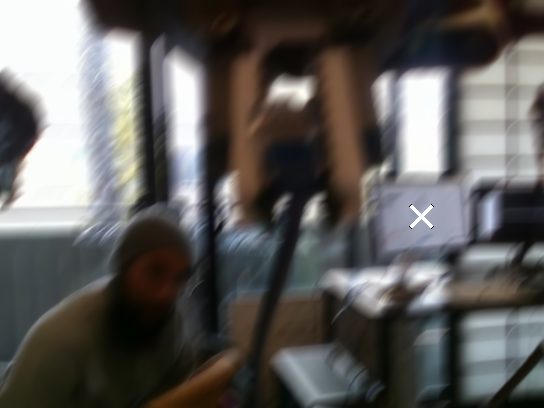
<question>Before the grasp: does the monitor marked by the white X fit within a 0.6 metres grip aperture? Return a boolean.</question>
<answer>True</answer>
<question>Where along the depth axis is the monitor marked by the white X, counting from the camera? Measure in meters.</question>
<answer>Approx. 2.12 metres.</answer>
